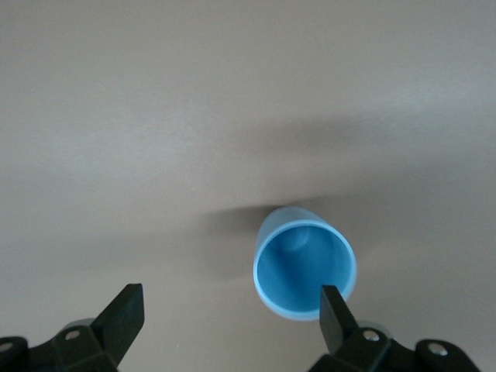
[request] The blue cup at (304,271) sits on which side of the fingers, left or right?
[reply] Relative to my fingers, the blue cup at (304,271) is on my right.
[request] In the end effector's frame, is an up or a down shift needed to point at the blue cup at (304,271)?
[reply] To aim directly at the blue cup at (304,271), the end effector must shift, in its own frame, down.
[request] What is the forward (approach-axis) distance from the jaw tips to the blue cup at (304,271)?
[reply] In the pointing direction, the distance still to close between the jaws and the blue cup at (304,271) is 124 millimetres.
